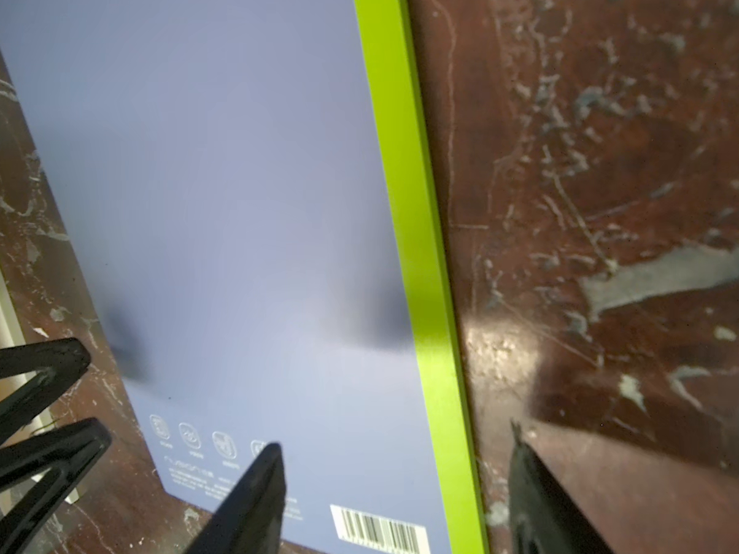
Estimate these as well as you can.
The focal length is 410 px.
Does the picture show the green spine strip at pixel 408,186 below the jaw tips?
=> No.
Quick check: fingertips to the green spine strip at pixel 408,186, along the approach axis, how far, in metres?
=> I'd say 0.031m.
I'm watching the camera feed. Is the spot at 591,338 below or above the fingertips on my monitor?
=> In the picture, the spot at 591,338 is above the fingertips.
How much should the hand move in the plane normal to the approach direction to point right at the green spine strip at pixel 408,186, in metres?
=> Move the gripper 0.003m to the right and 0.052m up.
